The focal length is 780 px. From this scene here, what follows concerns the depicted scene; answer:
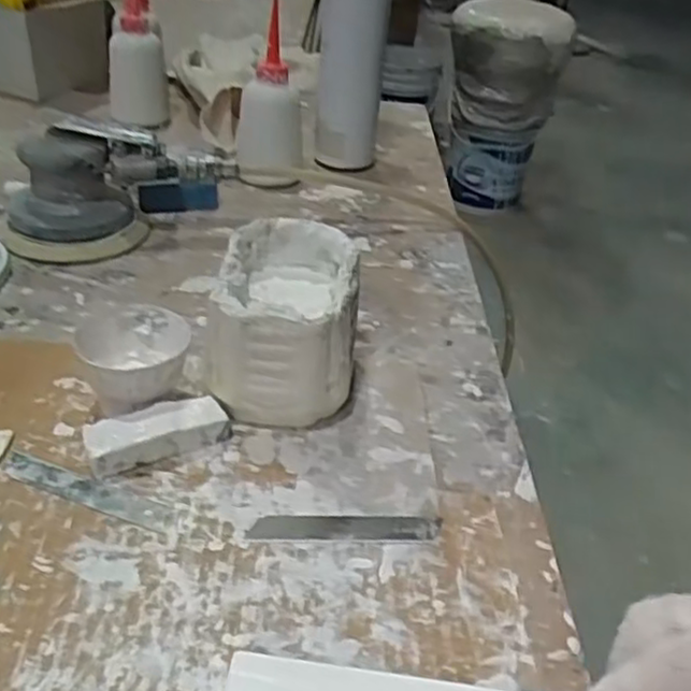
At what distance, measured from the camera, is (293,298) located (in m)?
0.490

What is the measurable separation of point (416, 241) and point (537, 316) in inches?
54.97

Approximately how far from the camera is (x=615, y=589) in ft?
4.715

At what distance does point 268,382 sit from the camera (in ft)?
1.430

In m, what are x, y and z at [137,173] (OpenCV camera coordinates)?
(-0.168, -0.139, 0.632)

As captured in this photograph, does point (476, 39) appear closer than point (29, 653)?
No

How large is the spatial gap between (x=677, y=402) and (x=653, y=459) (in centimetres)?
22.1

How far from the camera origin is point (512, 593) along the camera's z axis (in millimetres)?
381

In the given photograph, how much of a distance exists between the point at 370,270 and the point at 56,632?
38.9 centimetres

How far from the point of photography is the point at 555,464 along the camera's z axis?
5.457 feet

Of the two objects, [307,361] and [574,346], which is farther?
[574,346]

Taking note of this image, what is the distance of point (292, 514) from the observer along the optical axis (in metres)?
0.409

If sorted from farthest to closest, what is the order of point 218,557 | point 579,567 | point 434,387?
point 579,567, point 434,387, point 218,557

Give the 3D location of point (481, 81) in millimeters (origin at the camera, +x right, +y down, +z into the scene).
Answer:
(444, -859, 2539)

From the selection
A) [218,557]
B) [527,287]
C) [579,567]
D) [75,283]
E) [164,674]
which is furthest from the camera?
[527,287]

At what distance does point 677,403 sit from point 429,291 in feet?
4.644

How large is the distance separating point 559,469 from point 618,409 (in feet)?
0.868

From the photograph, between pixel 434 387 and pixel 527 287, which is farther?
pixel 527 287

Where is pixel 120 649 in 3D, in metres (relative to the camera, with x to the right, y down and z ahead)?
(-0.097, 0.131, 0.338)

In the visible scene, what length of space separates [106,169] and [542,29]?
84.04 inches

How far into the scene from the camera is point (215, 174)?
2.126 feet

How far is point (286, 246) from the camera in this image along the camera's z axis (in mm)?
512

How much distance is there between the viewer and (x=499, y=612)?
0.371m
